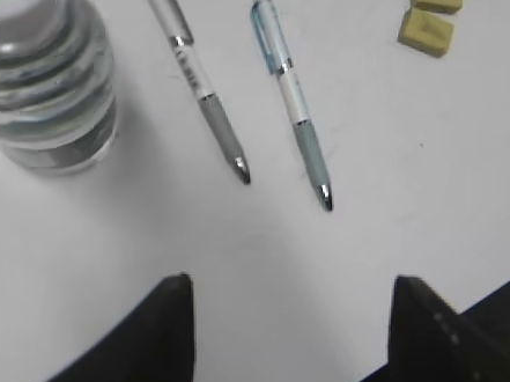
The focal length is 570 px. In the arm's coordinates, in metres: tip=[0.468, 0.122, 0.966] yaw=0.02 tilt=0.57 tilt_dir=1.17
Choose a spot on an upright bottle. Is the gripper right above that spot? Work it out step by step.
Upright bottle: at (24, 58)
Spot straight below the gripper: (191, 271)
Offset right in the image: about -0.066 m
Offset up in the image: about 0.067 m
Image right, in the arm's axes = (cos(yaw), sin(yaw)) = (cos(0.02), sin(0.02)) = (1.000, 0.020)
Image up, in the arm's axes = (-sin(yaw), cos(yaw)) = (-0.020, 1.000)
Move = offset right * image right + offset up * image up = -0.066 * (1.000, 0.020) + 0.067 * (-0.020, 1.000) = (-0.067, 0.066) m
Target = tip + move = (0.468, 0.122) + (-0.067, 0.066) = (0.401, 0.188) m
Length of the move = sqrt((-0.067)^2 + 0.066^2) = 0.094 m
Lined up (within 0.02 m)? 0.094 >= 0.02, so no
